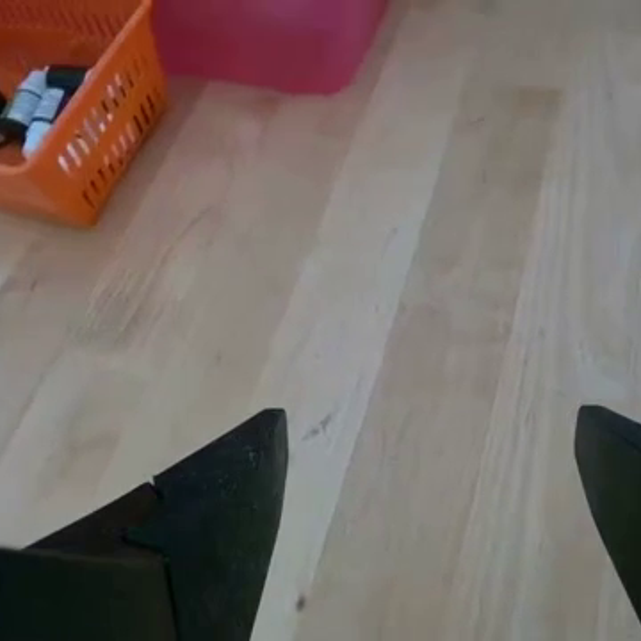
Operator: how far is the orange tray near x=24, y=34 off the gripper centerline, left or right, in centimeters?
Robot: Left: 20.3 centimeters.
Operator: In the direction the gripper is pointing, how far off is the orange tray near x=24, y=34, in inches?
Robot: 9.9 inches.
